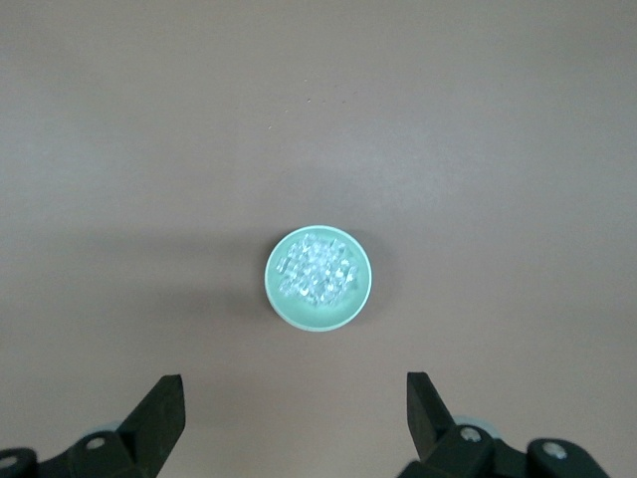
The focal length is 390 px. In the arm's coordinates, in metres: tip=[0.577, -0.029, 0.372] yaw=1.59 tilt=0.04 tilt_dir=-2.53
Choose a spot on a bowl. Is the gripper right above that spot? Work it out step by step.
Bowl: pixel (311, 318)
Going straight down, the gripper lands at: (316, 264)
Offset right in the image: about -0.008 m
Offset up in the image: about -0.071 m
Image right, in the arm's axes = (cos(yaw), sin(yaw)) = (cos(1.59), sin(1.59)) = (-0.019, 1.000)
Image up, in the arm's axes = (-sin(yaw), cos(yaw)) = (-1.000, -0.019)
Move = offset right * image right + offset up * image up = -0.008 * (-0.019, 1.000) + (-0.071) * (-1.000, -0.019) = (0.071, -0.007) m
Goal = tip + move = (0.577, -0.029) + (0.071, -0.007) = (0.648, -0.036) m
Length of the move = sqrt(0.071^2 + (-0.007)^2) = 0.071 m
Lined up (within 0.02 m)? 0.071 >= 0.02, so no
